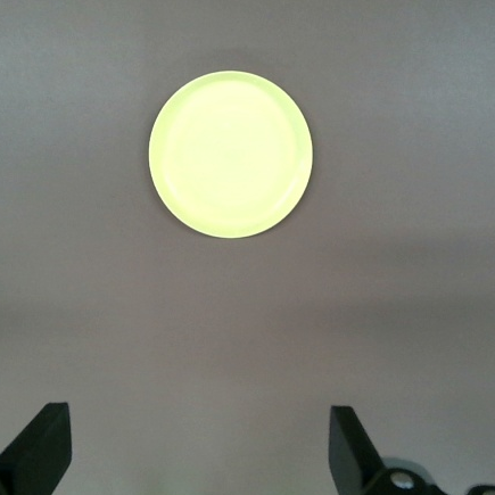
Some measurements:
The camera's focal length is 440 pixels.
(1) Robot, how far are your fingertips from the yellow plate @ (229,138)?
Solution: 39.5 cm
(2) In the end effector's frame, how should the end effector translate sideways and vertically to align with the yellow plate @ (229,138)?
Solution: right by 0.9 cm, up by 15.5 cm
